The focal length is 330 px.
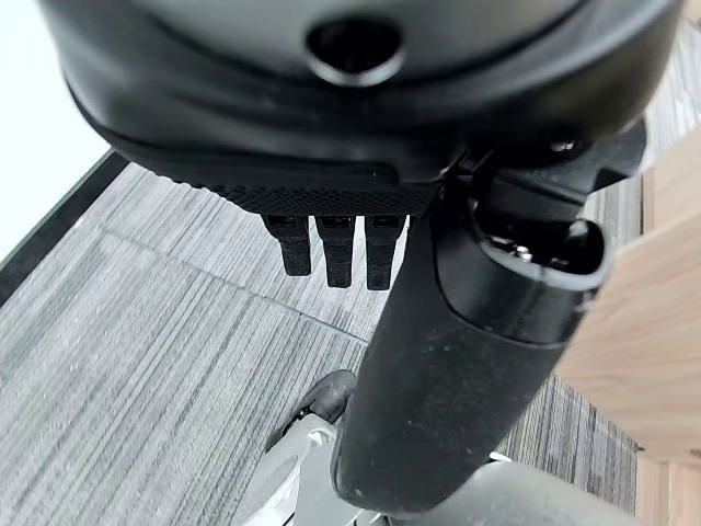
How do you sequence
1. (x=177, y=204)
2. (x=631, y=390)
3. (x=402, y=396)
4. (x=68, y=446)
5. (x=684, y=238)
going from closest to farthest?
1. (x=402, y=396)
2. (x=684, y=238)
3. (x=68, y=446)
4. (x=631, y=390)
5. (x=177, y=204)

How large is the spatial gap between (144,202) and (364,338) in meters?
0.494

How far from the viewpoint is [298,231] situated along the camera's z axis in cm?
12.5

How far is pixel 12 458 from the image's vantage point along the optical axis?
448 millimetres

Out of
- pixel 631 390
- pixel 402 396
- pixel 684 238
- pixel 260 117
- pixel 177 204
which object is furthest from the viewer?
pixel 177 204

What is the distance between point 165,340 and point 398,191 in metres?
0.607

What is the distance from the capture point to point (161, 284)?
586 mm

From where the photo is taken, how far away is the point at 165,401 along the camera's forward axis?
0.523 metres

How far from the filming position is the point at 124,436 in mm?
492

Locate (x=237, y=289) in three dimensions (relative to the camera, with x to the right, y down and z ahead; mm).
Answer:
(-240, 27, 614)

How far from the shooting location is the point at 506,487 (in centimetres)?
12.7

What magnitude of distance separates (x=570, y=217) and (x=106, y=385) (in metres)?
0.655

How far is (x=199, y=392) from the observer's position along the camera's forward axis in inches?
21.19

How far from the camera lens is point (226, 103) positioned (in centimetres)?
4.8

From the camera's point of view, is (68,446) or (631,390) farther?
(631,390)

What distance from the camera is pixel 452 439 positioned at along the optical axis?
73 millimetres

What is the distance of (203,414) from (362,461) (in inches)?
20.70

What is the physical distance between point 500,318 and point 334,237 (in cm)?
8.6

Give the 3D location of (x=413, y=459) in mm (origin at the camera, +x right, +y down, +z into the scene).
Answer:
(13, 52, 93)

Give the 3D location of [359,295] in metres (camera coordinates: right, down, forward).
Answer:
(-0.013, 0.040, 0.668)

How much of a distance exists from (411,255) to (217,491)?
0.584m

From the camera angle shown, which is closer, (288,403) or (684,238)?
(684,238)

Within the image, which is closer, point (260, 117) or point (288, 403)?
point (260, 117)
